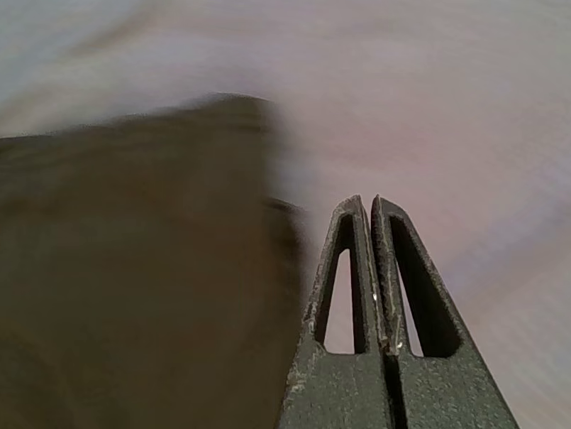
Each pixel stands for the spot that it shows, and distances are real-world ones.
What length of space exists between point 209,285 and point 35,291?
97 mm

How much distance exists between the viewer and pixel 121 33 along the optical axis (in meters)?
0.287

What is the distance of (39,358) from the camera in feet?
0.846

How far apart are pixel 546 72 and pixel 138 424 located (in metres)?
0.279

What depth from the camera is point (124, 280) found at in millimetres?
251

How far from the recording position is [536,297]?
224 mm

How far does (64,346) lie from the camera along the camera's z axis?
0.255 meters

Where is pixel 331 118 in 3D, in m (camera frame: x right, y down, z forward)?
(0.026, -0.054, 0.253)

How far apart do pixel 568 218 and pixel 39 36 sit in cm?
33.3

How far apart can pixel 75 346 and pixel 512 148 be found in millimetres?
254

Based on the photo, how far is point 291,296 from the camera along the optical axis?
0.243 metres

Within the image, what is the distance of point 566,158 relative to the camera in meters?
0.219

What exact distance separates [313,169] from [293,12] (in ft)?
0.293

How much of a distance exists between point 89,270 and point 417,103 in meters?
0.198

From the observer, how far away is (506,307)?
9.00 inches

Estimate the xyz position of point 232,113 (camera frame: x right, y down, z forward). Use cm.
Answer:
(-3.0, -5.8, 26.7)

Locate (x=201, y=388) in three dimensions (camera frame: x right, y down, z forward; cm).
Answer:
(-4.3, 8.9, 24.0)

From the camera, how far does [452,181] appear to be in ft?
0.775
